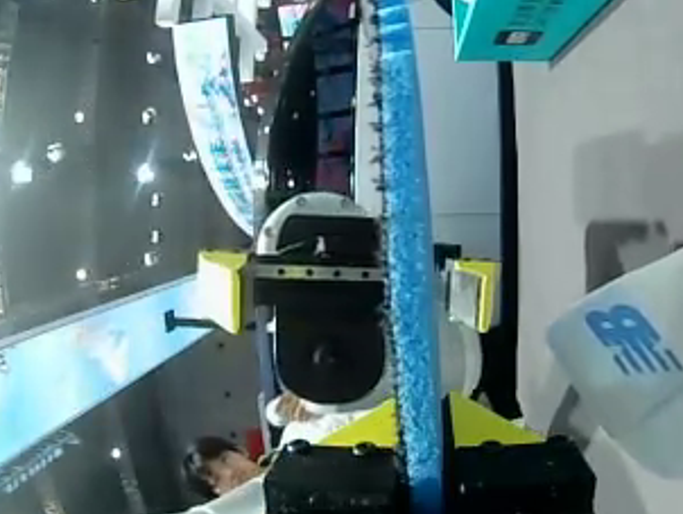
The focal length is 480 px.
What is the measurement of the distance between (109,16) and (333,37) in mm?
4698

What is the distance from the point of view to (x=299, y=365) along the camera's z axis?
0.263 metres

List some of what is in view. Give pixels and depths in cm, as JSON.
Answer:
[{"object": "insole", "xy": [392, 155], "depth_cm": 8.0}]

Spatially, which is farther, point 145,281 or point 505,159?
point 145,281

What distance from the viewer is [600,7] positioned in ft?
1.265

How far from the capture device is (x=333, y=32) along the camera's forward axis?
2.575m

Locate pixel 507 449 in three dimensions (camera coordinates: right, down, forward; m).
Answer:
(0.030, 0.037, 0.081)

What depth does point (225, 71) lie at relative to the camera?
622.8 cm

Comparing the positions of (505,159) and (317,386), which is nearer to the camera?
(317,386)

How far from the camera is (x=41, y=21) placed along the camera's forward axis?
4.489m

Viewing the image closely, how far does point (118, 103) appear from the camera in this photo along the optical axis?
5.907 m

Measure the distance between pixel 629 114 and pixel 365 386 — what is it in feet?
1.109

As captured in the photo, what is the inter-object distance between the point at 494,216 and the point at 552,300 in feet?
6.235

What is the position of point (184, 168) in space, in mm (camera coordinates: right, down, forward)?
(-2397, -1273, 6889)

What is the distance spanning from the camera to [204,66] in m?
6.248

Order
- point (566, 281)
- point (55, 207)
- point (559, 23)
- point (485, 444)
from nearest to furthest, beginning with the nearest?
point (485, 444)
point (559, 23)
point (566, 281)
point (55, 207)

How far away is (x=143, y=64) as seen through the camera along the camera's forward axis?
20.310ft

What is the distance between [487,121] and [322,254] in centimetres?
242.9
